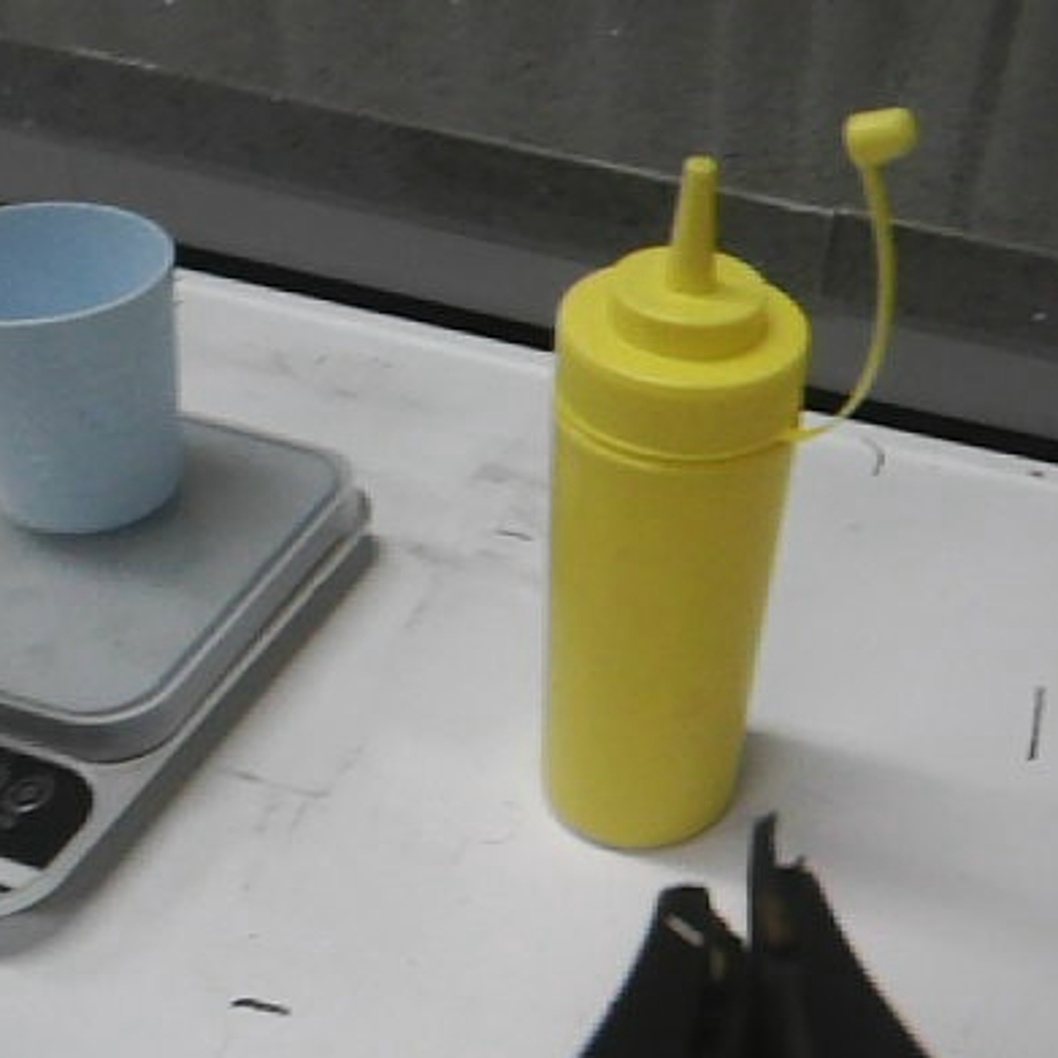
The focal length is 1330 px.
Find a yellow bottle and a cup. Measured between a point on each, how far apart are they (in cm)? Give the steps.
Yellow bottle: at (680, 345), depth ≈ 30.4 cm
Cup: at (66, 271), depth ≈ 42.7 cm
Difference in the image plane ≈ 20.4 cm
Depth difference = 42.7 − 30.4 = 12.3 cm
Straight-line distance = √(difference in the image plane² + depth difference²) = √(20.4² + 12.3²) = 23.8 cm
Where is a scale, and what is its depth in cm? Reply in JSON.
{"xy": [50, 677], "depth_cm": 38.6}
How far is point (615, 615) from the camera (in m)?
0.34
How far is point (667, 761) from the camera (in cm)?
38.1
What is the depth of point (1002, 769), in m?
0.45
